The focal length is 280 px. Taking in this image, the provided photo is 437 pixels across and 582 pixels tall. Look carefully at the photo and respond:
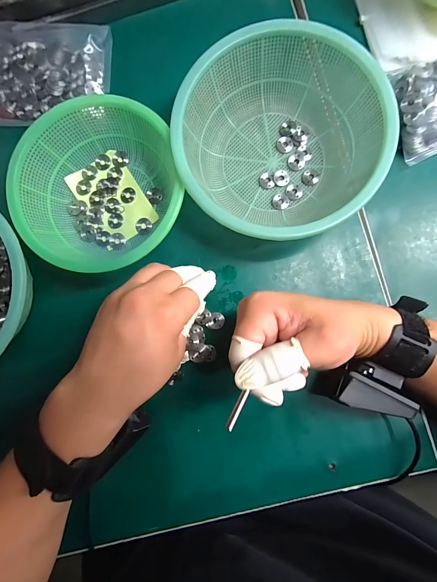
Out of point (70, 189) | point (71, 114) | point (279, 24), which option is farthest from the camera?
point (70, 189)

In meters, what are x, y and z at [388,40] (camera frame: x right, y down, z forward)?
(0.180, -0.267, 0.303)

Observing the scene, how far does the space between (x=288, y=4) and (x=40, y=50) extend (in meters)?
0.284

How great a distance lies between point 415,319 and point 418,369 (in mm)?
39

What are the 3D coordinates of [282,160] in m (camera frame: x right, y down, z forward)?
(0.068, -0.139, 0.304)

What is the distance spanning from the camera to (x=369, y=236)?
0.295m

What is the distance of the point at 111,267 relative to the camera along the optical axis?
25.4 centimetres

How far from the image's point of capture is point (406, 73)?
28.4cm

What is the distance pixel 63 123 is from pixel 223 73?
0.163 metres

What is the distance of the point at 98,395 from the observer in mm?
200

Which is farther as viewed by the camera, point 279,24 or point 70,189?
point 70,189

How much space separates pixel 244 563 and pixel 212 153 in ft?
1.210

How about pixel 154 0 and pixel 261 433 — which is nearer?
pixel 261 433

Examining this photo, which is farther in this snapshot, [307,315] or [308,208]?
[308,208]

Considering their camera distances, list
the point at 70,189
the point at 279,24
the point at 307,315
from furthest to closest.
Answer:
the point at 70,189
the point at 279,24
the point at 307,315

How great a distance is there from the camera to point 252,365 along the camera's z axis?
0.618ft

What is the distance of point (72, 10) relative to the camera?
31.6 cm

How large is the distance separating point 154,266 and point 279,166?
0.172 metres

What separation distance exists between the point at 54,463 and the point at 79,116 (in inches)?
11.98

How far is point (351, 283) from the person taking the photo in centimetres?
29.0

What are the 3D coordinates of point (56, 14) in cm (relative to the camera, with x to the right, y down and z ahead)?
(-18.0, -30.6, 31.5)

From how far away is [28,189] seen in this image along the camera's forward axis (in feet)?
0.915

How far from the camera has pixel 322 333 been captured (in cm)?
18.5
